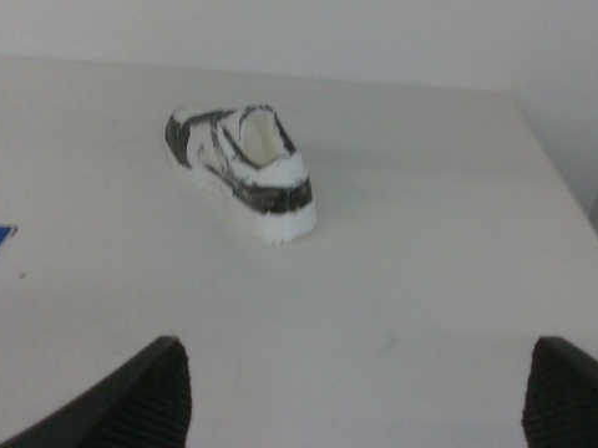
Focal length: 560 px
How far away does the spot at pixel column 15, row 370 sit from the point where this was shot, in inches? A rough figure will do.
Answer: 11 in
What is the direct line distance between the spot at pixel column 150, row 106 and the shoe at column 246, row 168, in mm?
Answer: 224 mm
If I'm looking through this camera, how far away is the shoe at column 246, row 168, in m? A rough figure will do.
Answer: 0.36 m
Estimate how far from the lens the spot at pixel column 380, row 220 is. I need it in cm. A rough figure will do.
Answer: 41 cm
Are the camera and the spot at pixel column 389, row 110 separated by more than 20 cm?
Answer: yes
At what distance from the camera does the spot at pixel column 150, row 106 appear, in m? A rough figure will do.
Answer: 0.54 m
